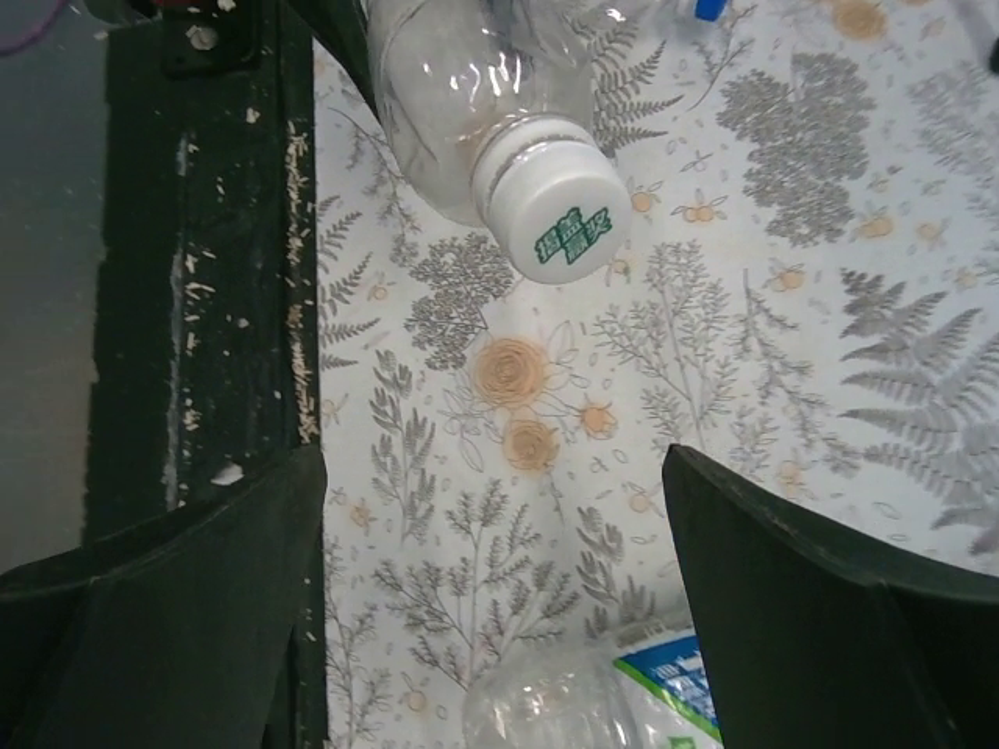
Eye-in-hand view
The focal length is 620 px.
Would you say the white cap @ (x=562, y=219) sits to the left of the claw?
No
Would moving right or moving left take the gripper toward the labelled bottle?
right
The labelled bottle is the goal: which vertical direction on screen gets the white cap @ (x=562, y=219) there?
down
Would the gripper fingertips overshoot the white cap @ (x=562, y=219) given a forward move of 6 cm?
Yes
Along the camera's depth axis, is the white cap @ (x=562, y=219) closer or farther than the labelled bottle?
closer
